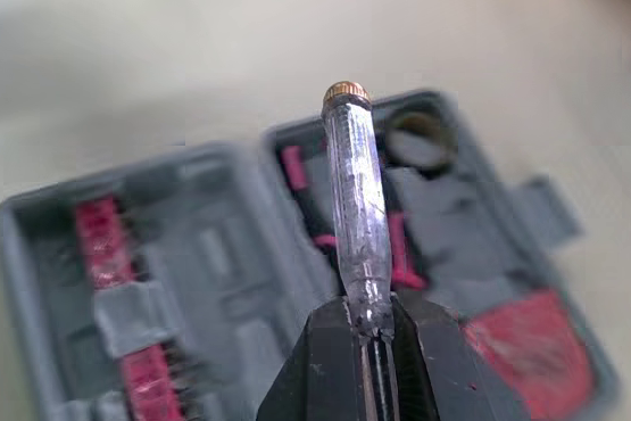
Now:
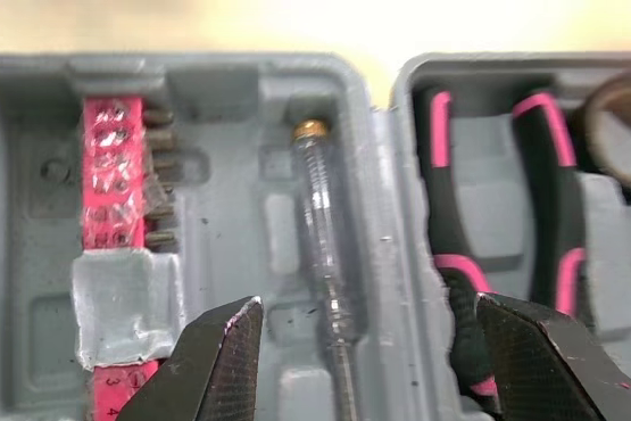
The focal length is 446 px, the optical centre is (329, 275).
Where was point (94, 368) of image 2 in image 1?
[121, 357]
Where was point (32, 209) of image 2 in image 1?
[56, 281]
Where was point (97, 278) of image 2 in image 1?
[109, 305]
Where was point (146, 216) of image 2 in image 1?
[129, 263]
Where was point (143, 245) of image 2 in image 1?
[133, 279]
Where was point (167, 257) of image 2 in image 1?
[149, 284]
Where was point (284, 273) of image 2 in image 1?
[223, 276]
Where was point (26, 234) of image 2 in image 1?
[56, 296]
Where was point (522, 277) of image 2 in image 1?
hidden
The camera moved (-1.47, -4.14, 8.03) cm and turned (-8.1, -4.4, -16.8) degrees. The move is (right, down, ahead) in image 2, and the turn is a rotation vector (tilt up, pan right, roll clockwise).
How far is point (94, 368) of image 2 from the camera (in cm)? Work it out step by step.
Same point in image 1: (121, 357)
Lens distortion: small
Corrected for the turn = (121, 357) rotated by (8.1, 4.4, 16.8) degrees = (157, 236)
Parallax in y = 236 − 368 = -132 px
Pixels from centre = 236 − 275 = -39 px
Depth = (focal length × move down − pixels from centre × move ahead) ÷ parallax = (446 × (-4.14) − (-39) × 8.03) ÷ (-132) = (-1846.44 − (-313.17)) ÷ (-132) = -1533.27 ÷ (-132) = 11.6 cm
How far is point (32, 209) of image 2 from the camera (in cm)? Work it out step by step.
Same point in image 1: (56, 281)
Lens distortion: small
Corrected for the turn = (56, 281) rotated by (8.1, 4.4, 16.8) degrees = (114, 147)
Parallax in x = 114 − 32 = 82 px
Pixels from centre = 114 − 329 = -215 px
Depth = (focal length × move right − pixels from centre × move ahead) ÷ parallax = (446 × (-1.47) − (-215) × 8.03) ÷ 82 = (-655.62 − (-1726.45)) ÷ 82 = 1070.83 ÷ 82 = 13.1 cm
